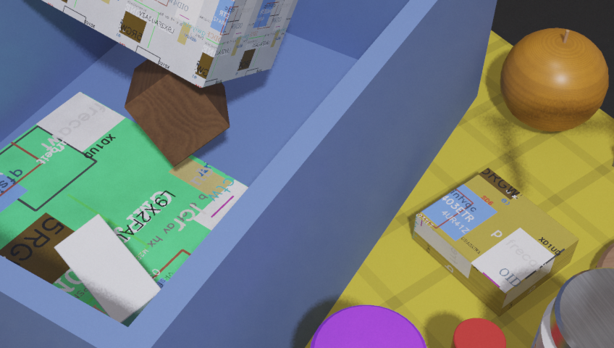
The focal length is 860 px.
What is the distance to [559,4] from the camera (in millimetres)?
2197

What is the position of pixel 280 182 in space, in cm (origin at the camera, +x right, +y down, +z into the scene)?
(-1.2, 0.4, 39.5)

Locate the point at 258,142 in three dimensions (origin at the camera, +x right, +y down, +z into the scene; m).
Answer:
(-0.036, -0.024, 0.646)

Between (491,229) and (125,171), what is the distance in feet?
0.839

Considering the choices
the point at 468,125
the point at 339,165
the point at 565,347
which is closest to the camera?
the point at 565,347

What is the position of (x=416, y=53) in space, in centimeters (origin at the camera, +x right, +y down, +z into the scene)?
(6.3, -7.0, 49.5)

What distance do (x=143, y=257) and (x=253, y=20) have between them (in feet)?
0.547

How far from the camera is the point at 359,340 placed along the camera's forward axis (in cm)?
40.2

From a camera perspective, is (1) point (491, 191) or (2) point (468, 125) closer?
(1) point (491, 191)

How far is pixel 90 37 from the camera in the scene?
0.689 meters

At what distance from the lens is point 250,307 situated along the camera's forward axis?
0.417 meters

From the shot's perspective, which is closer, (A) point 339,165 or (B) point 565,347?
(B) point 565,347

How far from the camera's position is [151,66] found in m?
0.604

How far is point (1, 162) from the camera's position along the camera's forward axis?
1.997 feet

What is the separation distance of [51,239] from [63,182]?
51mm

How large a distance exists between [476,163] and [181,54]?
0.243m

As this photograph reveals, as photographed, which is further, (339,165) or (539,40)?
(539,40)

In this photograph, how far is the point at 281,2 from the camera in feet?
1.846

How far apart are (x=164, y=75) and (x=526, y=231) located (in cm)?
25.5

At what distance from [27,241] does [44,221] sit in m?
0.018

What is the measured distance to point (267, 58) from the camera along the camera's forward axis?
591mm

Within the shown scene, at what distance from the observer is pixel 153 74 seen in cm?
57.4

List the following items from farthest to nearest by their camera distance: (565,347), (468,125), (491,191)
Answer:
(468,125) → (491,191) → (565,347)
